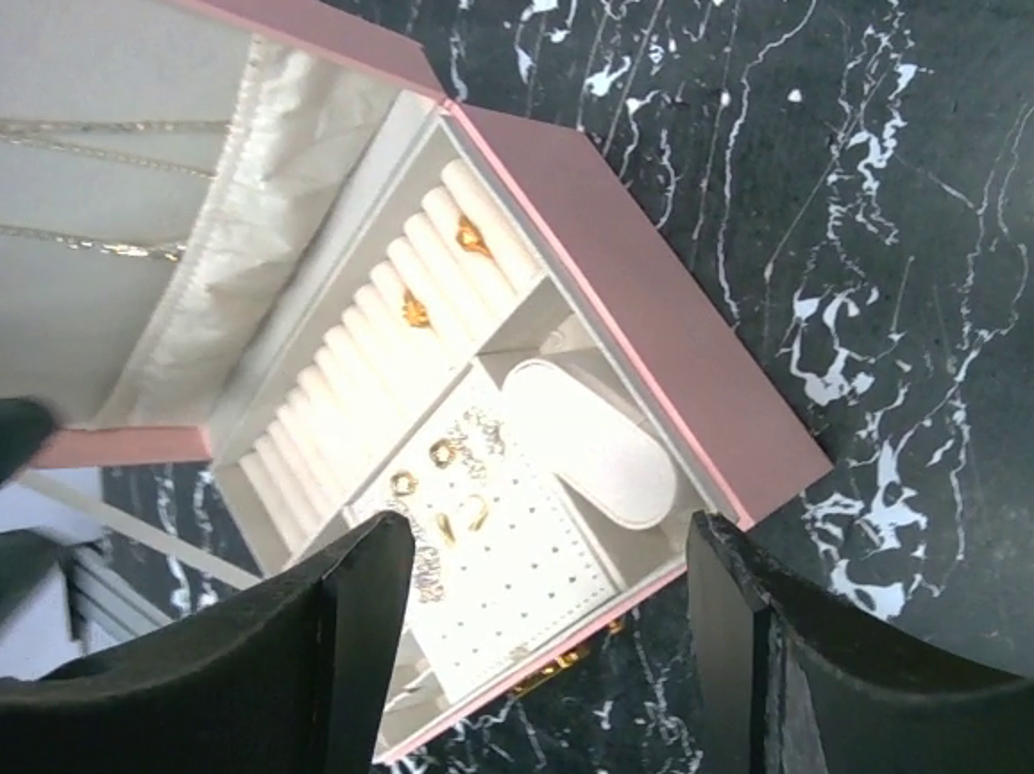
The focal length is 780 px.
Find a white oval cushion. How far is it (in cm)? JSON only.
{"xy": [580, 424], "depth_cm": 25.1}
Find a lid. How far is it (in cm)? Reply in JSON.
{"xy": [95, 151], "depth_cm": 23.4}
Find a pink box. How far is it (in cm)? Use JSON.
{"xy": [428, 340], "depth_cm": 30.0}
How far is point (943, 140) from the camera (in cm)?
24.8
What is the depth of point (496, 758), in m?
0.43
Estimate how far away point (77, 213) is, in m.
0.26
